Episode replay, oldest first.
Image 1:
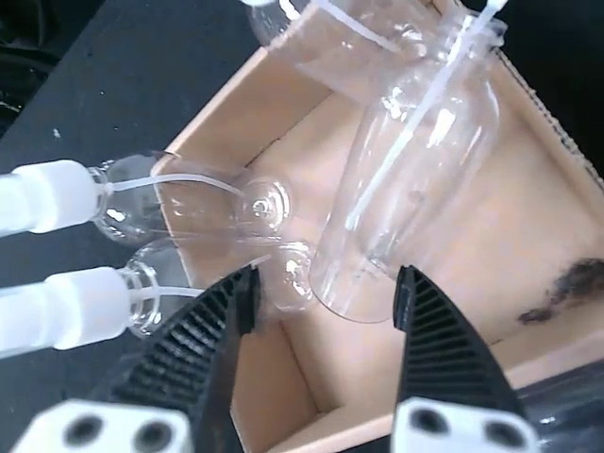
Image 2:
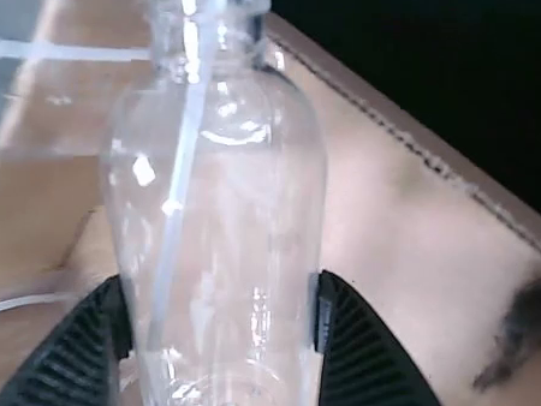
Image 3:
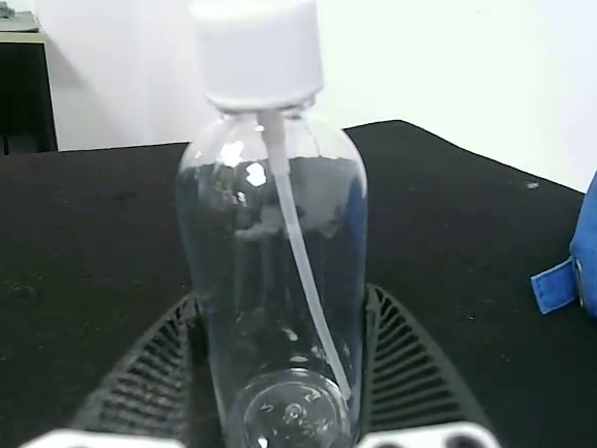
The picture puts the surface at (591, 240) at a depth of 204 millimeters.
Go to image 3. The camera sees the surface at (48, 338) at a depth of 175 millimeters.
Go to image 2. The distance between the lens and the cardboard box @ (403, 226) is 163 millimeters.
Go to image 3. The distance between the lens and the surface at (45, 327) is 180 millimeters.
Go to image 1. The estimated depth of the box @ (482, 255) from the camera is 176 millimeters.
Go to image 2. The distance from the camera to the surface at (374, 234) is 168 millimeters.
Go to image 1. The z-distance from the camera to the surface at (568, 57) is 158 millimeters.
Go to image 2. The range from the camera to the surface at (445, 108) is 152 millimeters.
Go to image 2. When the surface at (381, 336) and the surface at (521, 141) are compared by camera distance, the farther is the surface at (521, 141).
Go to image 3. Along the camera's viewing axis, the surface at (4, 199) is 263 millimeters out.
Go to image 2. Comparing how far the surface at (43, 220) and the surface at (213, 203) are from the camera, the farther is the surface at (43, 220).
